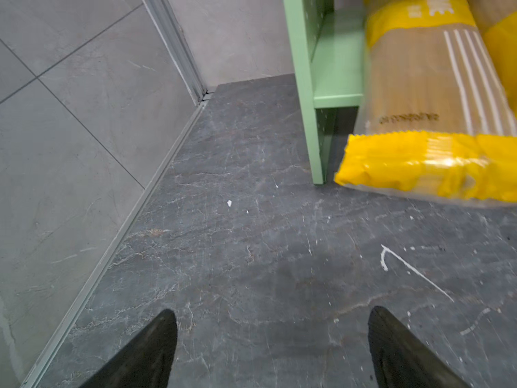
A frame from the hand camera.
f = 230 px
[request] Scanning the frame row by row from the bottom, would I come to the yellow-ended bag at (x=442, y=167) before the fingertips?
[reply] no
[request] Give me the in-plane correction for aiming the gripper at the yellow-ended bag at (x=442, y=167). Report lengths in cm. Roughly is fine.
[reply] 8cm right and 5cm up
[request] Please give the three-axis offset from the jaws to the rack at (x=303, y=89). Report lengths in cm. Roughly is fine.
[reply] 3cm right, 8cm up and 15cm forward
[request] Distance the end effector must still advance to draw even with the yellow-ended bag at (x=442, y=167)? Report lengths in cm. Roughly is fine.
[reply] 3cm
